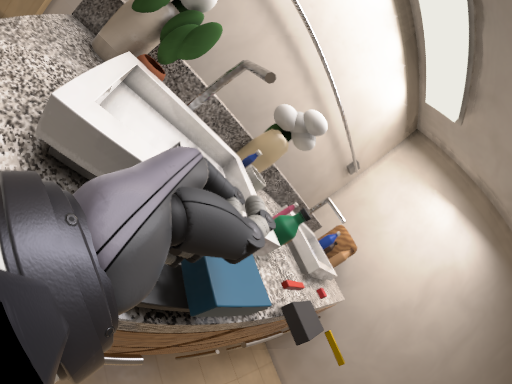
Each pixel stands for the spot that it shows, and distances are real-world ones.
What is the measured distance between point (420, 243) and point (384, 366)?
1.114 metres

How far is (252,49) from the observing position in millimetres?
825

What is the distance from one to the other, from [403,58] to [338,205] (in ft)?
4.998

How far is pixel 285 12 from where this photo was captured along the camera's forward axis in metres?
0.709

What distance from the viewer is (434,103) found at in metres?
1.046

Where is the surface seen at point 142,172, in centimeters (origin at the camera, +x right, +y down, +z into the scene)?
(-4.2, -0.7, 6.6)

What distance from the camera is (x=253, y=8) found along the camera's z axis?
664 mm

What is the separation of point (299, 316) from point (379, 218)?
5.499 feet

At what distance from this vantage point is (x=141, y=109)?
0.331 meters

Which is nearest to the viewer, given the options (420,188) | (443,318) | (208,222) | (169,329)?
(208,222)

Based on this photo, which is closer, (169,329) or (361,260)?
(169,329)

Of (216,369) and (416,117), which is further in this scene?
(416,117)

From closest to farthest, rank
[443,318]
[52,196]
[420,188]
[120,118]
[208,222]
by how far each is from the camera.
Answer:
[52,196], [208,222], [120,118], [443,318], [420,188]

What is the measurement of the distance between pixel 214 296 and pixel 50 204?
0.146 m

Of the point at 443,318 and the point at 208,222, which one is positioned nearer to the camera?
the point at 208,222

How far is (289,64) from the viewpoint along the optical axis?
935mm

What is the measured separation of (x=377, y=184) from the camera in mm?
1772

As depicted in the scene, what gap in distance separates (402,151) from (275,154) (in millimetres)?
1806

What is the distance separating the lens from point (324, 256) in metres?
1.058

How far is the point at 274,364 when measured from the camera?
4.692 ft

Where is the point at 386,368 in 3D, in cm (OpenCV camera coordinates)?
(107.6, 145.6, 93.5)

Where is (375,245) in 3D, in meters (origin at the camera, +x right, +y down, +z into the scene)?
(1.072, 0.480, 1.538)

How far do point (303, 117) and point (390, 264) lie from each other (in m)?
1.483
